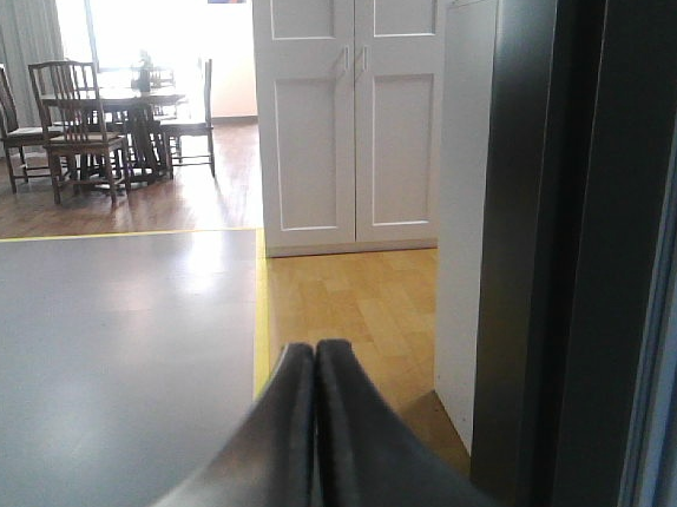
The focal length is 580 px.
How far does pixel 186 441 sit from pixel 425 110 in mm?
1647

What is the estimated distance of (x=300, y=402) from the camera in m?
0.090

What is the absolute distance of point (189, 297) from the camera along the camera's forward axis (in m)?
2.200

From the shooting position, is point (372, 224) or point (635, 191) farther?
point (372, 224)

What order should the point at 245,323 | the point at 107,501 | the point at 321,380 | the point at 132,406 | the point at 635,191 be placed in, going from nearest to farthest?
the point at 321,380
the point at 635,191
the point at 107,501
the point at 132,406
the point at 245,323

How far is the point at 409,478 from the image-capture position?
0.069 meters

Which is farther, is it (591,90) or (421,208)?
(421,208)

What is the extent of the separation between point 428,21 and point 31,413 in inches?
77.95

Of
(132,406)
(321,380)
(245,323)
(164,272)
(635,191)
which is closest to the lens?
(321,380)

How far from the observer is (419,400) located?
1591 millimetres

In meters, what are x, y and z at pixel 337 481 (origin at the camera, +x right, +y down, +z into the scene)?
(0.000, 0.028, 0.071)

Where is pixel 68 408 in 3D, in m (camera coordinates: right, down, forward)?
(-0.740, 0.427, 1.573)

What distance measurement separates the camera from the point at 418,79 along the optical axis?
2.393m

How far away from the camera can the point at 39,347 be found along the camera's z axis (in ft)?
6.216

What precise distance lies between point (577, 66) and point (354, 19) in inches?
85.17

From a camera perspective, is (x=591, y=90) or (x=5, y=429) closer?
(x=591, y=90)

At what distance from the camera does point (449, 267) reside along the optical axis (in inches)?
57.15

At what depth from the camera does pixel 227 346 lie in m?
1.862

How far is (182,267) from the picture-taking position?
2.501 m

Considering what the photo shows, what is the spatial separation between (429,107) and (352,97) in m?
0.338

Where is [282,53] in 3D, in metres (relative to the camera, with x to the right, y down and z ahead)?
(-0.224, -0.802, 2.288)

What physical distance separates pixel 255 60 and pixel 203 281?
36.81 inches

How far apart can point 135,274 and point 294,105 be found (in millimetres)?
990
